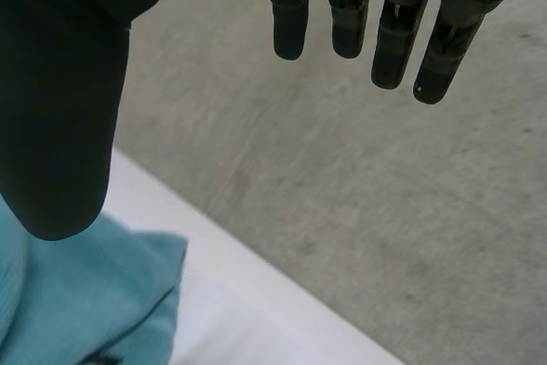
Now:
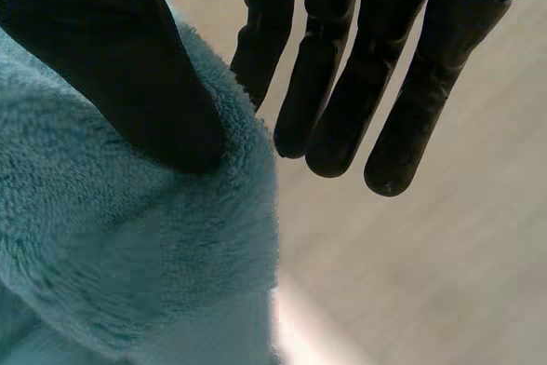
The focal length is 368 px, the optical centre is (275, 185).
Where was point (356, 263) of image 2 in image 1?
[358, 241]
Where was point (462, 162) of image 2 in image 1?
[428, 155]
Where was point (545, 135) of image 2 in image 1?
[484, 129]
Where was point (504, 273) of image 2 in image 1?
[467, 232]
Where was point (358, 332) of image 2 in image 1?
[366, 293]
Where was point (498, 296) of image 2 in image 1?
[464, 250]
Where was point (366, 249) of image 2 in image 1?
[365, 229]
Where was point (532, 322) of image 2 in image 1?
[489, 264]
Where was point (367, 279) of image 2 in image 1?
[368, 252]
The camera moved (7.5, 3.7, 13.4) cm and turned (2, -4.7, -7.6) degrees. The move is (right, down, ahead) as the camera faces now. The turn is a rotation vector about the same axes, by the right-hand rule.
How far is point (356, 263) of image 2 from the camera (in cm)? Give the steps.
Same point in image 1: (358, 241)
Lens distortion: small
Without the rotation = (358, 241) rotated by (-2, 4.7, 7.6) degrees = (382, 268)
Parallax in x = 382 - 356 = 26 px
Pixels from centre = 382 - 275 = 107 px
Depth = (focal length * move right - pixels from centre * move ahead) / parallax = (368 * 7.5 - 107 * 13.4) / 26 = (2760 - 1433.8) / 26 = 1326.2 / 26 = 51.0 cm
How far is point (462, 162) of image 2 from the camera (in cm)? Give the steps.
Same point in image 1: (428, 155)
Lens distortion: small
Without the rotation = (428, 155) rotated by (-2, 4.7, 7.6) degrees = (466, 190)
Parallax in y = 190 - 162 = 28 px
Pixels from centre = 190 - 185 = 5 px
Depth = (focal length * move down - pixels from centre * move ahead) / parallax = (368 * 3.7 - 5 * 13.4) / 28 = (1361.6 - 67) / 28 = 1294.6 / 28 = 46.2 cm
